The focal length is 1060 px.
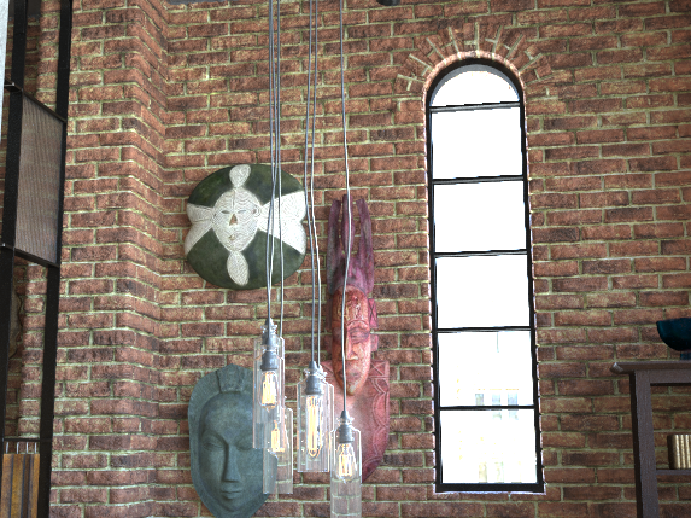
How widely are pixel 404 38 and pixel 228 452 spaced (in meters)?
1.84

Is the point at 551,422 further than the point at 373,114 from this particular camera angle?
No

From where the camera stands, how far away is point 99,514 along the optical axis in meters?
3.94

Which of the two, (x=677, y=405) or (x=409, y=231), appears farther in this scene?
(x=409, y=231)

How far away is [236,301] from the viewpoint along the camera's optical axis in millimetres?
4372

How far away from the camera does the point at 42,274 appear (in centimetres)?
415

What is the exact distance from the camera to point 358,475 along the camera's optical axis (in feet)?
8.76

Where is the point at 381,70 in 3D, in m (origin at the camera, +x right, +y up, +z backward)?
(0.15, 0.79, -4.44)

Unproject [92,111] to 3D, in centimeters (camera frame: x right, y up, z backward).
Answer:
(-102, 59, -423)

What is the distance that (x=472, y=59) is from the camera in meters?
4.48

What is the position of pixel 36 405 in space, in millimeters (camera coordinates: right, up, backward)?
(-1180, -557, -4053)

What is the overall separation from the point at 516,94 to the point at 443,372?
120cm

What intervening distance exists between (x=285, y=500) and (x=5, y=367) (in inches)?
48.3

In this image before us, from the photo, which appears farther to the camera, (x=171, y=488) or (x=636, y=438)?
(x=171, y=488)

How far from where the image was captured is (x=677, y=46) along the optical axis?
4.26 m

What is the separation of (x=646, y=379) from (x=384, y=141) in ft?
4.69

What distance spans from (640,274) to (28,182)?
2.36m

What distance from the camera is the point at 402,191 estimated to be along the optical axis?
14.2 feet

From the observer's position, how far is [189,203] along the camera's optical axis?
14.4 ft

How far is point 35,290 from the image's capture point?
4.14m

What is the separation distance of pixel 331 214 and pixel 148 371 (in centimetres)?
96
